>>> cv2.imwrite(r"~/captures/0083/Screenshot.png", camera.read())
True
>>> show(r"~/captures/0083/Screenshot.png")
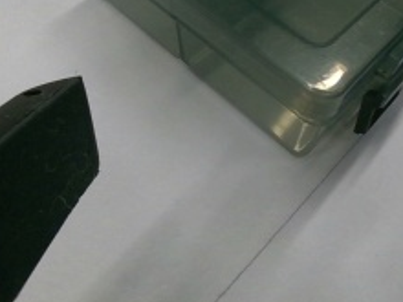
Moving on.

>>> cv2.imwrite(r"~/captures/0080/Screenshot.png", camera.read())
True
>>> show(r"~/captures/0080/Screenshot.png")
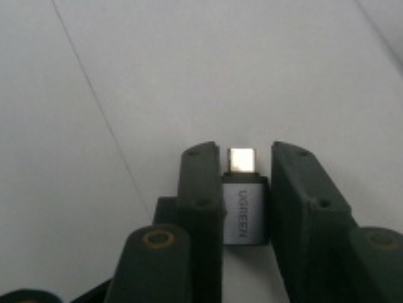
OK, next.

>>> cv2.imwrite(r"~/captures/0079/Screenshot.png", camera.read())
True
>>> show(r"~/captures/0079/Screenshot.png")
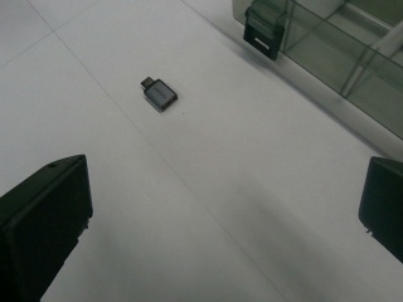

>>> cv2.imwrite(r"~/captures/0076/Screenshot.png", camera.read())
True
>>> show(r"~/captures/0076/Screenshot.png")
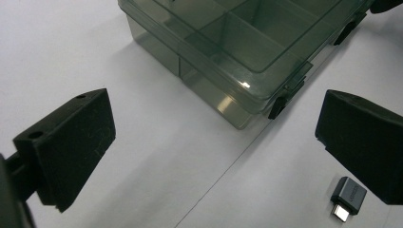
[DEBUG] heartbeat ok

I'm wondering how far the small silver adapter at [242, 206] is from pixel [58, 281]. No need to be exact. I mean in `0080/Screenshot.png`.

Straight line: 6 centimeters.

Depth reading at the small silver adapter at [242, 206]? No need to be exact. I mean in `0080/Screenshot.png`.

About 9 centimeters.

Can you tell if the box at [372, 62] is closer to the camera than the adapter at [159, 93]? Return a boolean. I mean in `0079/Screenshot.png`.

True

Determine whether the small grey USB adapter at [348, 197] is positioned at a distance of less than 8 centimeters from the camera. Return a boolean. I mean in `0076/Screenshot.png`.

False

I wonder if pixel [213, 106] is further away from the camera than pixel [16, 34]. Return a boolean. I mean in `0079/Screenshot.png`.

False

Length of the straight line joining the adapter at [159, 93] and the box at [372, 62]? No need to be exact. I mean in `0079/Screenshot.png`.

Approximately 12 centimeters.

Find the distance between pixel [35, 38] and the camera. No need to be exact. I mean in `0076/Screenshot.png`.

That's 18 centimeters.

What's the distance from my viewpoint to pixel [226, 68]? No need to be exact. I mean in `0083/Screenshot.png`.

Roughly 14 centimeters from the viewpoint.

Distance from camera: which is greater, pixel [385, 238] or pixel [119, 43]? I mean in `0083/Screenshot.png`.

Pixel [119, 43], by depth.

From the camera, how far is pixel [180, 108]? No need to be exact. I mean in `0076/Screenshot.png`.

It's about 16 centimeters away.

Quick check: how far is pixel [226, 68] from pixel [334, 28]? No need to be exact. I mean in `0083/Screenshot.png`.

The distance is about 4 centimeters.

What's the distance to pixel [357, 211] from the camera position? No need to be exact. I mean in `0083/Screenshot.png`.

That's 14 centimeters.

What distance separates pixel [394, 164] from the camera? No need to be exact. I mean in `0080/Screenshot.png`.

Depth: 12 centimeters.

